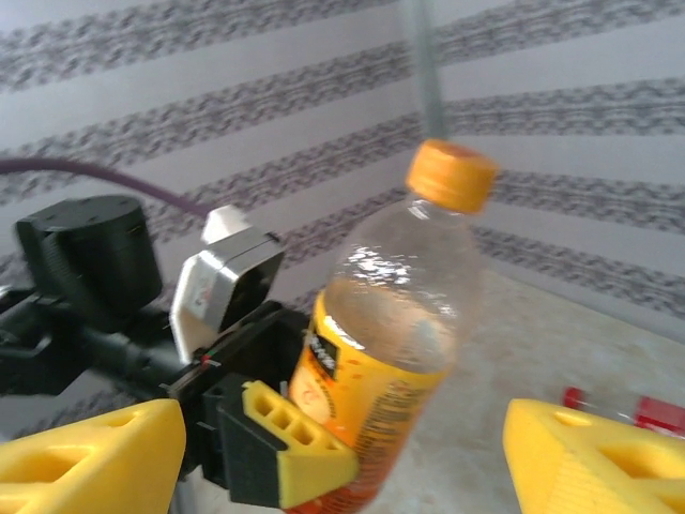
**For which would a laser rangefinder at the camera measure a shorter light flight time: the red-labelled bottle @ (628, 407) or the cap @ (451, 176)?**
the cap

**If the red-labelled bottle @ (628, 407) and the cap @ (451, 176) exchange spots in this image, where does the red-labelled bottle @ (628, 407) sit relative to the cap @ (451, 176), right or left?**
left

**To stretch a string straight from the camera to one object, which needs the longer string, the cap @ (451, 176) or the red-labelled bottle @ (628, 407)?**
the red-labelled bottle

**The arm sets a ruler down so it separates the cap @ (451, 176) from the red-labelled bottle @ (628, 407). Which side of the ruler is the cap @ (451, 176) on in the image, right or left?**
left

